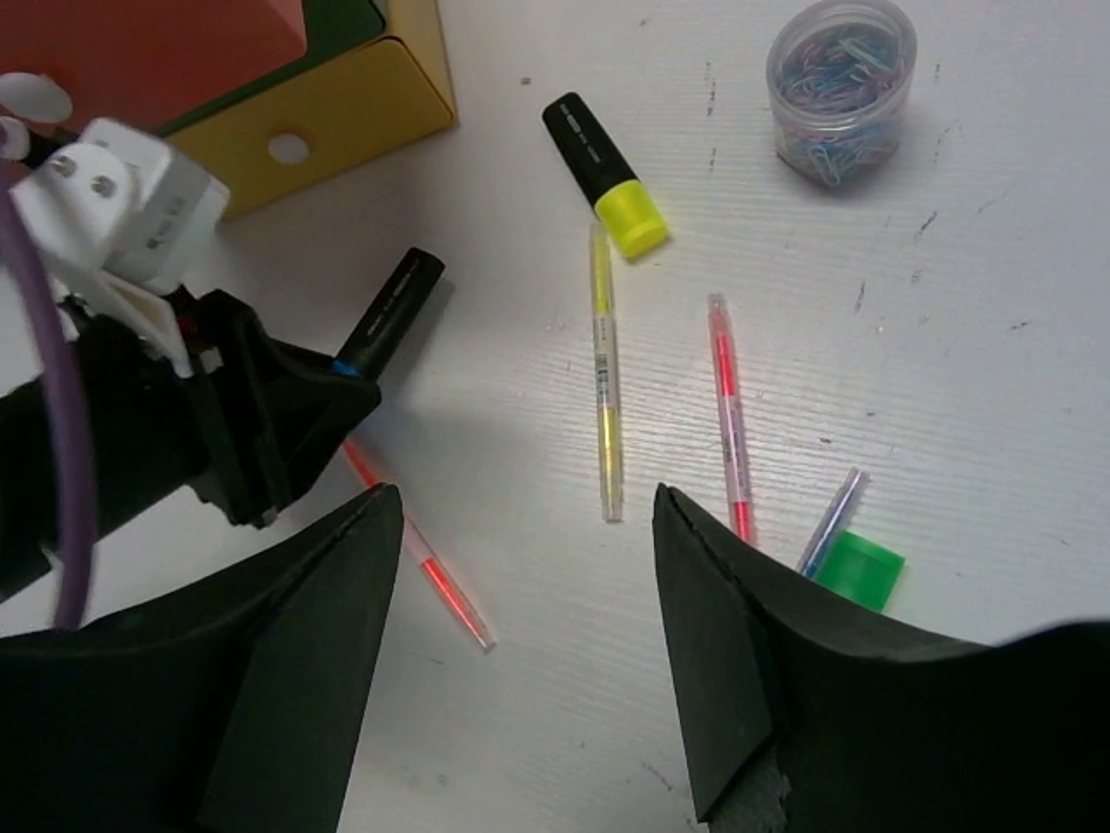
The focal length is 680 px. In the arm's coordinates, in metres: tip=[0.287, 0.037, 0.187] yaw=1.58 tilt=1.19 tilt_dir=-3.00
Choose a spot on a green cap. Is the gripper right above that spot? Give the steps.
Green cap: at (861, 571)
Going straight down, the gripper lands at: (663, 565)
Gap right in the picture ≈ 0.081 m
Gap up in the picture ≈ -0.006 m
Picture right, in the arm's axes = (cos(yaw), sin(yaw)) = (cos(1.58), sin(1.58)) = (-0.009, 1.000)
Picture up, in the arm's axes = (-sin(yaw), cos(yaw)) = (-1.000, -0.009)
Move = gap right × picture right + gap up × picture up = 0.081 × (-0.009, 1.000) + (-0.006) × (-1.000, -0.009) = (0.005, 0.081) m
Target = tip + move = (0.287, 0.037) + (0.005, 0.081) = (0.292, 0.118) m
Distance to move = √(0.005² + 0.081²) = 0.081 m
Lined up (within 0.02 m)? 0.081 ≥ 0.02, so no
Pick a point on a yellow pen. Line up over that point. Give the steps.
Yellow pen: at (611, 455)
Going straight down, the gripper lands at: (663, 565)
Gap right in the picture ≈ -0.023 m
Gap up in the picture ≈ 0.051 m
Picture right, in the arm's axes = (cos(yaw), sin(yaw)) = (cos(1.58), sin(1.58)) = (-0.009, 1.000)
Picture up, in the arm's axes = (-sin(yaw), cos(yaw)) = (-1.000, -0.009)
Move = gap right × picture right + gap up × picture up = -0.023 × (-0.009, 1.000) + 0.051 × (-1.000, -0.009) = (-0.051, -0.023) m
Target = tip + move = (0.287, 0.037) + (-0.051, -0.023) = (0.236, 0.014) m
Distance to move = √((-0.051)² + (-0.023)²) = 0.056 m
Lined up to begin with (within 0.02 m)? 0.056 ≥ 0.02, so no
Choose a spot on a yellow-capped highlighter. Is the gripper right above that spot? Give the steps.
Yellow-capped highlighter: at (621, 203)
Going straight down, the gripper lands at: (663, 565)
Gap right in the picture ≈ -0.010 m
Gap up in the picture ≈ 0.175 m
Picture right, in the arm's axes = (cos(yaw), sin(yaw)) = (cos(1.58), sin(1.58)) = (-0.009, 1.000)
Picture up, in the arm's axes = (-sin(yaw), cos(yaw)) = (-1.000, -0.009)
Move = gap right × picture right + gap up × picture up = -0.010 × (-0.009, 1.000) + 0.175 × (-1.000, -0.009) = (-0.175, -0.012) m
Target = tip + move = (0.287, 0.037) + (-0.175, -0.012) = (0.112, 0.025) m
Distance to move = √((-0.175)² + (-0.012)²) = 0.175 m
Lined up (within 0.02 m)? 0.175 ≥ 0.02, so no
